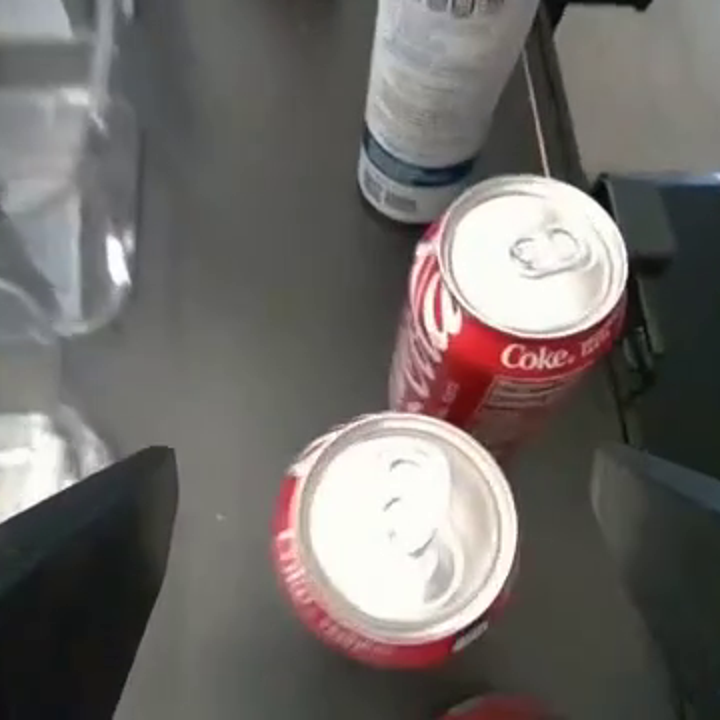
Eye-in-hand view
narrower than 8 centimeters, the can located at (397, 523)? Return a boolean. true
